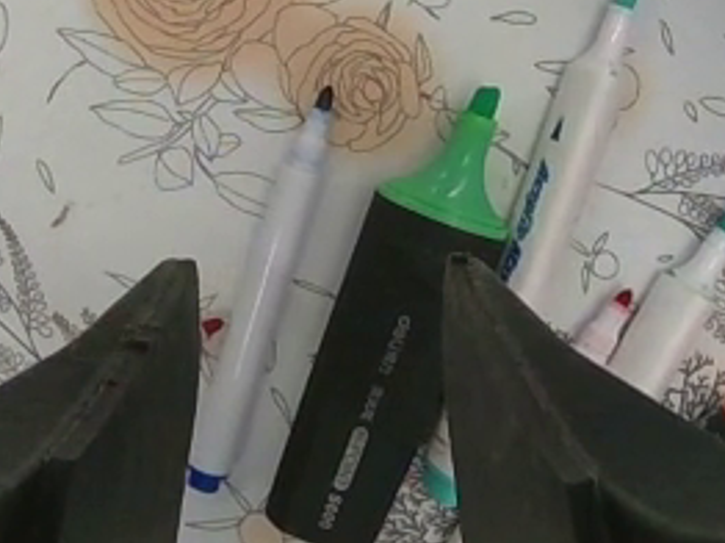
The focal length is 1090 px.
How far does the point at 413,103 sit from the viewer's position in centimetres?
22.0

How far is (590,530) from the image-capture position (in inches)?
2.68

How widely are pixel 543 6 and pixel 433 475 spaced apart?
0.319ft

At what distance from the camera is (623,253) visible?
8.86 inches

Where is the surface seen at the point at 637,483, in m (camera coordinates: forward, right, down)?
(0.078, 0.019, 0.014)

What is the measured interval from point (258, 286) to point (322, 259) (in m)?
0.014

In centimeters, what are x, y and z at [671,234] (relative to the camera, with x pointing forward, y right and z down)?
(22.4, 6.3, -0.8)

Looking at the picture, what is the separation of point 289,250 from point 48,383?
0.415ft

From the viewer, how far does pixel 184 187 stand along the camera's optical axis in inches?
8.90

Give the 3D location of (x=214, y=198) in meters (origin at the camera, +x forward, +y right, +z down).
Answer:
(0.226, -0.031, -0.016)

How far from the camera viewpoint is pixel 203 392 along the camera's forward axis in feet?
0.768

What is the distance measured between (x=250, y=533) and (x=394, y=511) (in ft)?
0.103

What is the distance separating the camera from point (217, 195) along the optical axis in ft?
0.742

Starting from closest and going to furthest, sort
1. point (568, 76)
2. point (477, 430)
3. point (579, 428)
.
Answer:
point (579, 428) → point (477, 430) → point (568, 76)

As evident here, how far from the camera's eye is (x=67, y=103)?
8.79 inches

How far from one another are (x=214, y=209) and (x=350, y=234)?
1.13 inches

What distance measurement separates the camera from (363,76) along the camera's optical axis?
8.65 inches

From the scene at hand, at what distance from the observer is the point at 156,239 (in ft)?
0.750

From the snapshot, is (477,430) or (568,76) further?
(568,76)

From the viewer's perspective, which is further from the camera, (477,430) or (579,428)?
(477,430)

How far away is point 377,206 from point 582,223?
43mm

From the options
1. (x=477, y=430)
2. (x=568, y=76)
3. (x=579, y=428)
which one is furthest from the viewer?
(x=568, y=76)
